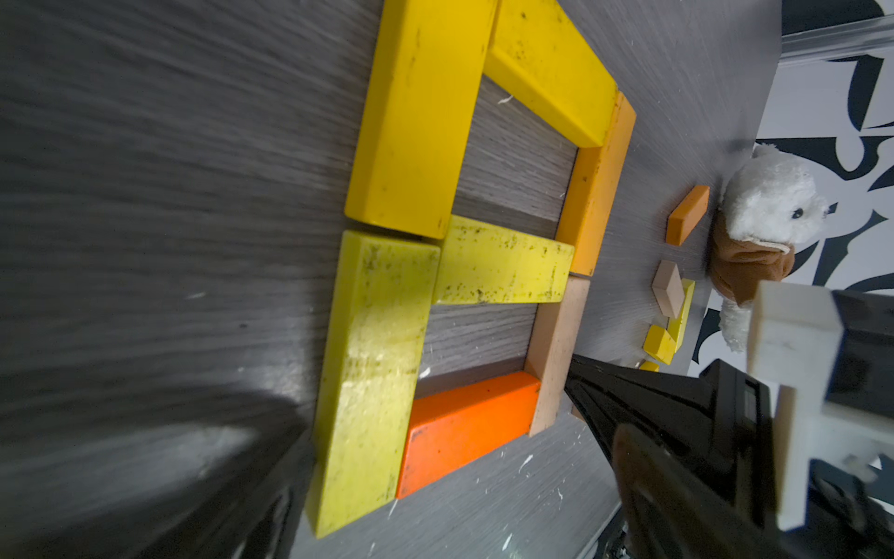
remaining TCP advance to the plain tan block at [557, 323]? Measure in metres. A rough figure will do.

0.08 metres

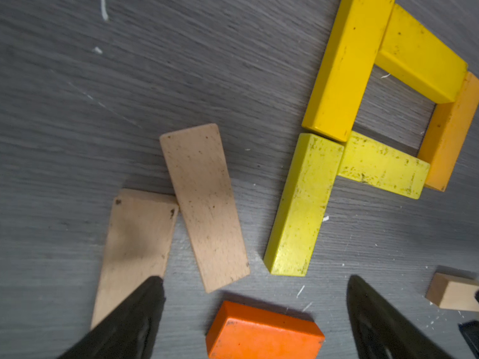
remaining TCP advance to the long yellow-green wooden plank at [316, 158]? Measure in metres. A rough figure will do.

0.06 metres

